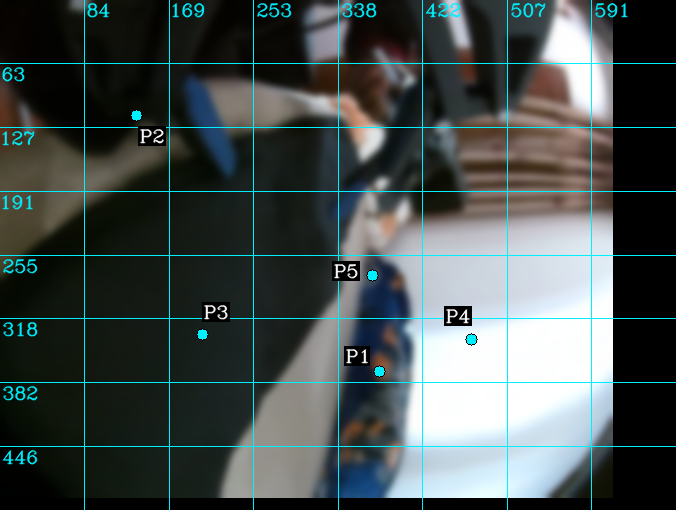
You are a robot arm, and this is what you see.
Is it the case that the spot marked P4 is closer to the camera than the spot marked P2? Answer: No
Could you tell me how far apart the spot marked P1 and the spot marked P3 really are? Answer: That's roughly 471 millimeters.
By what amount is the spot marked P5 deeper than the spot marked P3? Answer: About 611 millimeters.
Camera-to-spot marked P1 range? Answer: 448 millimeters, roughly.
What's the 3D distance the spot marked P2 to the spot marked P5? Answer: Just about 730 millimeters.
